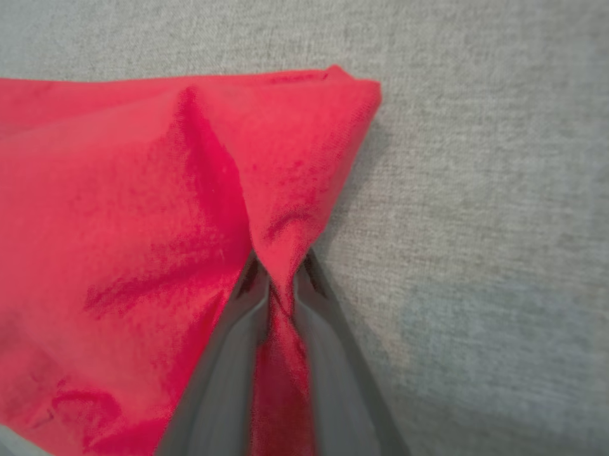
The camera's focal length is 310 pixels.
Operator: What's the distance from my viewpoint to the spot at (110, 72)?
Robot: 13.4 cm
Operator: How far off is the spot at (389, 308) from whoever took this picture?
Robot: 8.9 cm
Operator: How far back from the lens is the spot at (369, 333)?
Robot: 9.0 cm
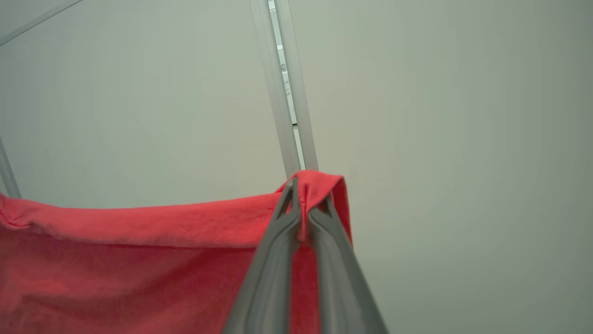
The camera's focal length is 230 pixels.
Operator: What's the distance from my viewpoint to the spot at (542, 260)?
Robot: 47.8 cm
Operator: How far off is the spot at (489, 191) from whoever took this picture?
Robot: 48.1 cm
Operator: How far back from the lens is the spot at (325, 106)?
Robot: 50.5 cm
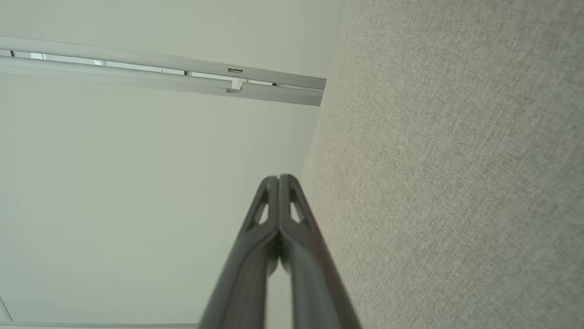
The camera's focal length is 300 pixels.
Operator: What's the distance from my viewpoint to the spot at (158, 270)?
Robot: 99.6 cm
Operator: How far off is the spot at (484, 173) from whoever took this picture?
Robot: 16.6 cm
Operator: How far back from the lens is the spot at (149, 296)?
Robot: 105.2 cm
